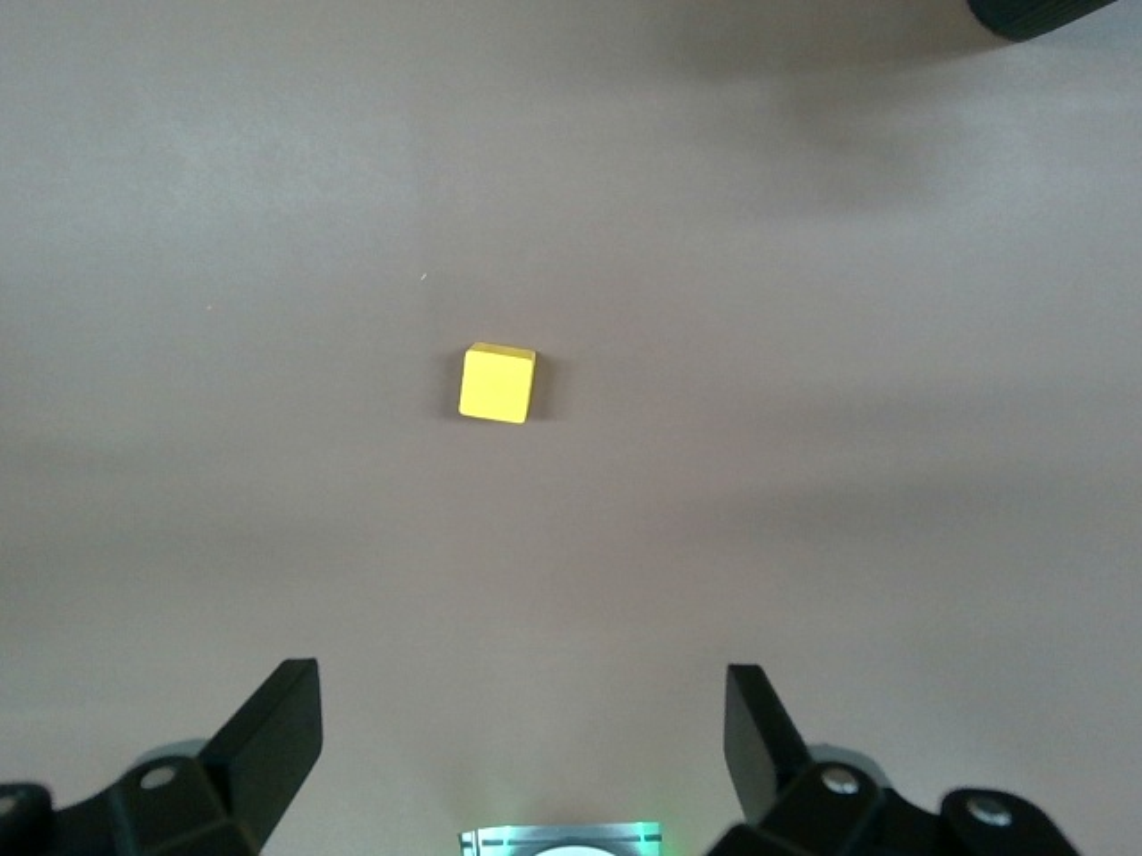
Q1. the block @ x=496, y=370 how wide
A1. About 5.1 centimetres, judging by the image.

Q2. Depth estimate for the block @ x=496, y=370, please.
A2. The camera is 50.5 centimetres from the block @ x=496, y=370.

